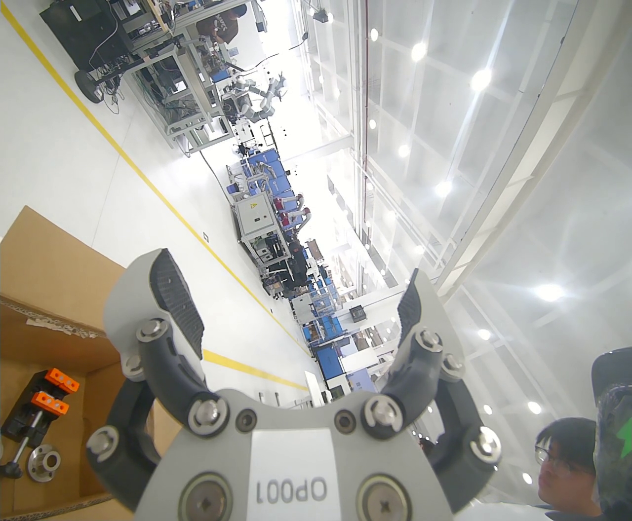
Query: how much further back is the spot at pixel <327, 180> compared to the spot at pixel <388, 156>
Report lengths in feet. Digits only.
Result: 6.8
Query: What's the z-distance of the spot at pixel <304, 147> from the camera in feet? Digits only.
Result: 26.5
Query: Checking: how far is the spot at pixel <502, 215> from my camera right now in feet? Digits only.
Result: 12.0
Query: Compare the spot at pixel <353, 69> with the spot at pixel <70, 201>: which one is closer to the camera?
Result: spot at pixel <70, 201>
